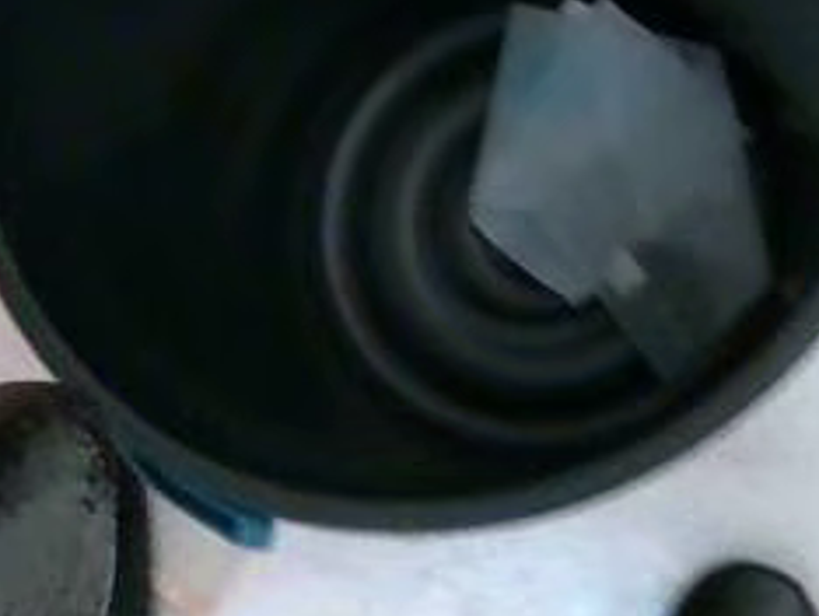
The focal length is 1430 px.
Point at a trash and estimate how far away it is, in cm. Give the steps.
Position in the image: (603, 173)
Edges: (539, 283), (712, 49)
Size in pixels = sqrt((712 - 539)^2 + (283 - 49)^2) = 291 px
Real size ≈ 12.8 cm
Depth = focal length * real size / size in pixels = 1430 * 12.8 / 291 = 62.9 cm
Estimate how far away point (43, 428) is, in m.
0.090
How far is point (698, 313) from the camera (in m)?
0.635
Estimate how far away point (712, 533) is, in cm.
62.2
